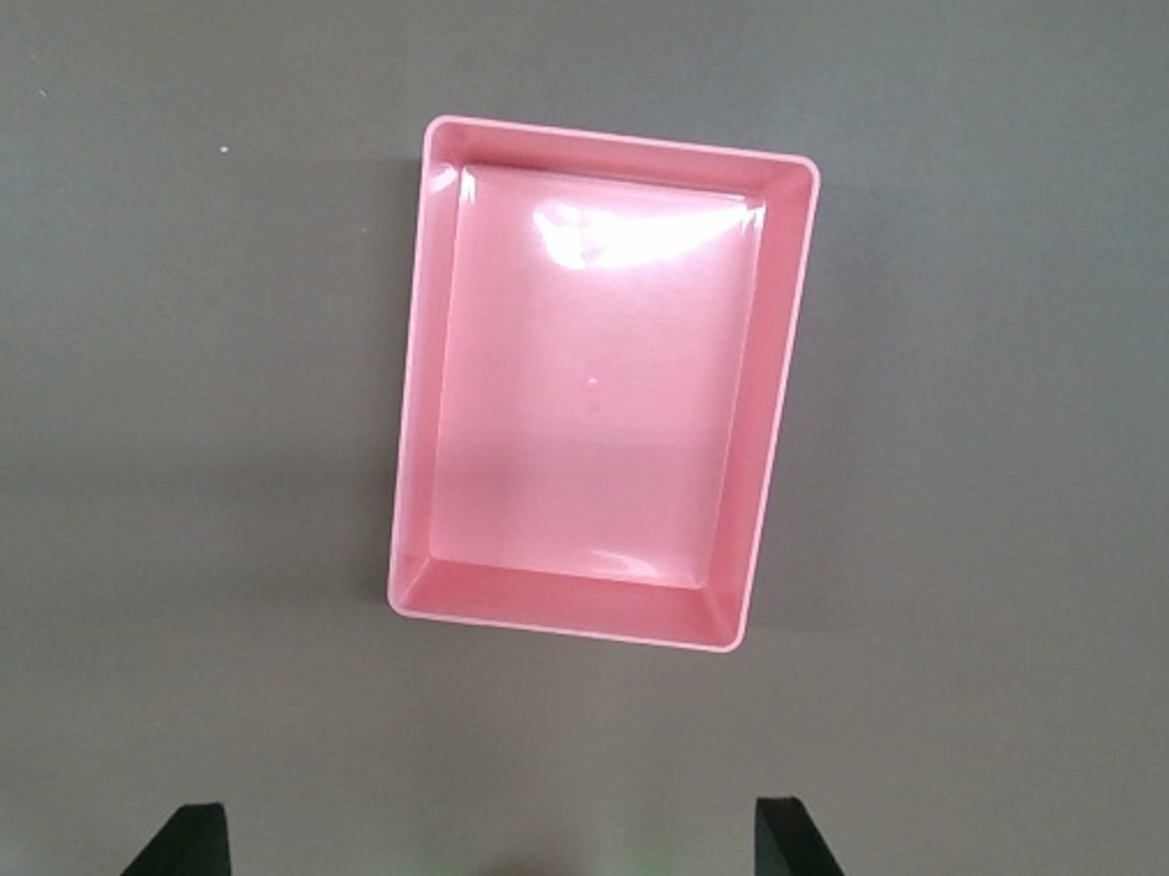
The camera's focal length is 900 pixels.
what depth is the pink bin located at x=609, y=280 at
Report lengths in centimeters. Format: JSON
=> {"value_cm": 64.8}
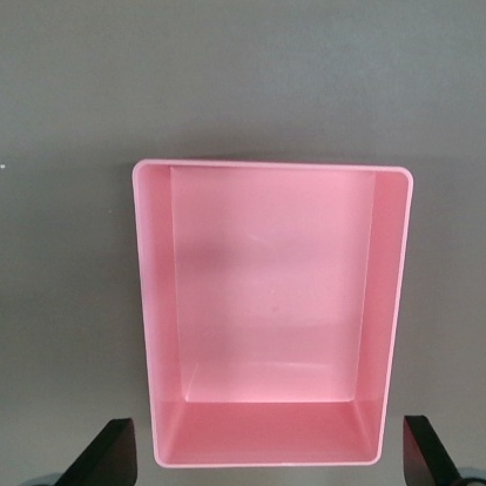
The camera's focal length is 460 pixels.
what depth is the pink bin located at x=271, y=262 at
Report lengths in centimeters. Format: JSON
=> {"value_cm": 51.6}
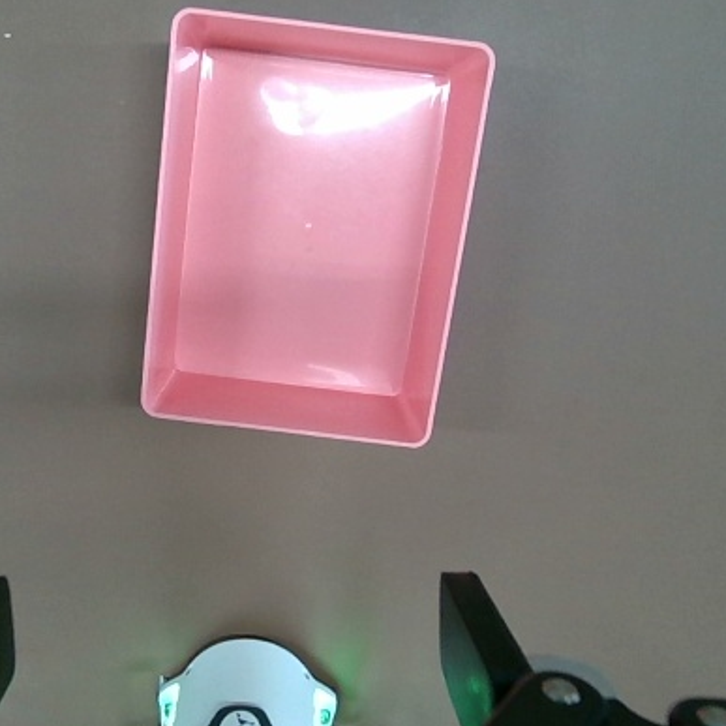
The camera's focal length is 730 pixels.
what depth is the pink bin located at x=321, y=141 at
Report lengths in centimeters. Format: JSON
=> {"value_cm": 64.5}
